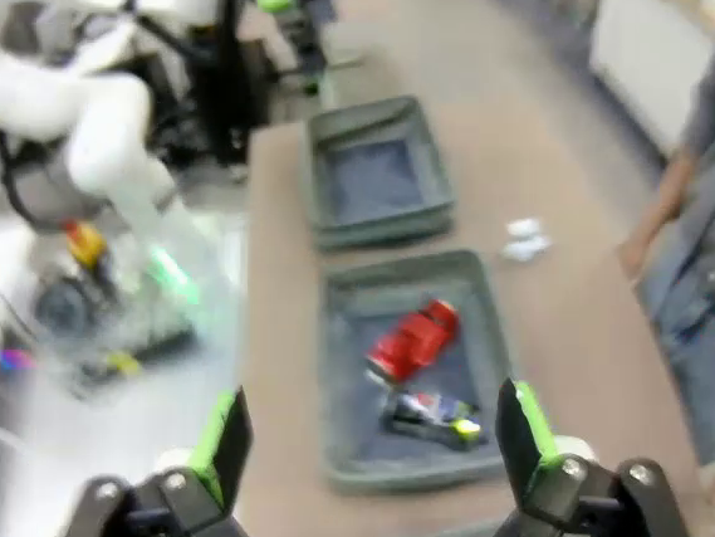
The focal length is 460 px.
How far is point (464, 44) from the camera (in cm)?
284.8
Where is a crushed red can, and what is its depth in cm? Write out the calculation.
Position in the image: (411, 346)
Edges: (398, 323), (432, 361)
Apparent size = √((432 − 398)² + (361 − 323)²) = 51 px
Actual size ≈ 6.5 cm
Depth = focal length × actual size / apparent size = 460 × 6.5 / 51 = 58.6 cm
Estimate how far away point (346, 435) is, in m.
0.529
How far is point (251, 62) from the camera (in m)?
1.701
